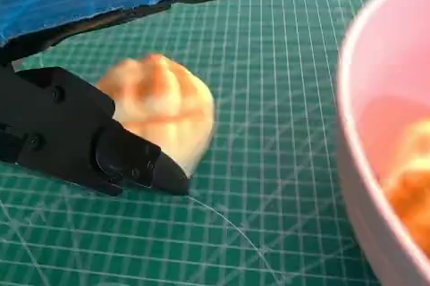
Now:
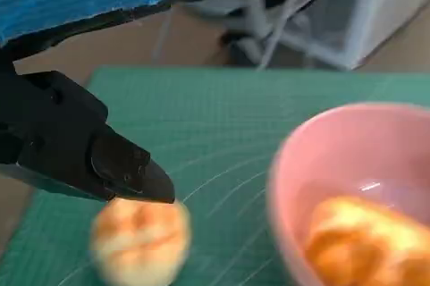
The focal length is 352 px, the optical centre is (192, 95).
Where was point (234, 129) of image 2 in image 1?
[265, 32]
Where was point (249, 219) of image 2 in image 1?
[286, 154]
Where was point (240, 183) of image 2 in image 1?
[272, 103]
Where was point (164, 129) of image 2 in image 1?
[167, 33]
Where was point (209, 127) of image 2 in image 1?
[230, 30]
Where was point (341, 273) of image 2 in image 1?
out of view
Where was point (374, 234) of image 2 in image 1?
out of view
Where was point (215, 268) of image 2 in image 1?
[231, 225]
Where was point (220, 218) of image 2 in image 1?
[242, 152]
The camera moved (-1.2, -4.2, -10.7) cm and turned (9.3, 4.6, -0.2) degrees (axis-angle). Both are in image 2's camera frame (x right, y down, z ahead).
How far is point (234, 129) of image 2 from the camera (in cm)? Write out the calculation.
Match in image 1: (265, 32)
Lens distortion: small
With the camera's turn undone = (265, 32) rotated by (-9.3, -4.6, 0.2) degrees = (235, 90)
Parallax in y = 90 − 129 = -39 px
Pixels from centre = 90 − 95 = -5 px
Depth = (focal length × move down − pixels from centre × move ahead) ÷ parallax = (352 × (-4.2) − (-5) × (-10.7)) ÷ (-39) = (-1478.4 − 53.5) ÷ (-39) = -1531.9 ÷ (-39) = 39.3 cm
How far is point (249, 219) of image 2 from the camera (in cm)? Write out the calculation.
Match in image 1: (286, 154)
Lens distortion: small
With the camera's turn undone = (286, 154) rotated by (-9.3, -4.6, 0.2) degrees = (259, 214)
Parallax in x = 259 − 249 = 10 px
Pixels from centre = 259 − 192 = 67 px
Depth = (focal length × move right − pixels from centre × move ahead) ÷ parallax = (352 × (-1.2) − 67 × (-10.7)) ÷ 10 = (-422.4 − (-716.9)) ÷ 10 = 294.5 ÷ 10 = 29.4 cm
